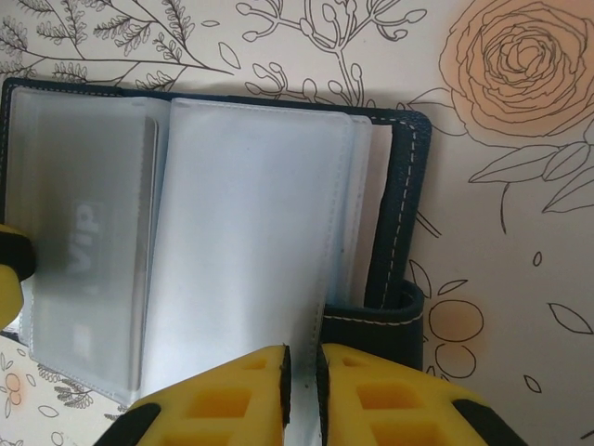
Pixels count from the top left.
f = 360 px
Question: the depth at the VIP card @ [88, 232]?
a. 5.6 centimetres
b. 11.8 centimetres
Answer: b

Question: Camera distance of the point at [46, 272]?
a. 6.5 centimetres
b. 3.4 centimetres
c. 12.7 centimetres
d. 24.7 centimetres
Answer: c

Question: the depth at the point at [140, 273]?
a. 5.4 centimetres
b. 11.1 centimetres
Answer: b

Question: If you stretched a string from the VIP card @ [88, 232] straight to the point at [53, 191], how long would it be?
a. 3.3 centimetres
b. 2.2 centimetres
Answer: b

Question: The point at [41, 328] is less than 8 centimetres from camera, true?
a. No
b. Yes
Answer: a

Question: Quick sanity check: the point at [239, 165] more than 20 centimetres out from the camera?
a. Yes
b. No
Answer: b

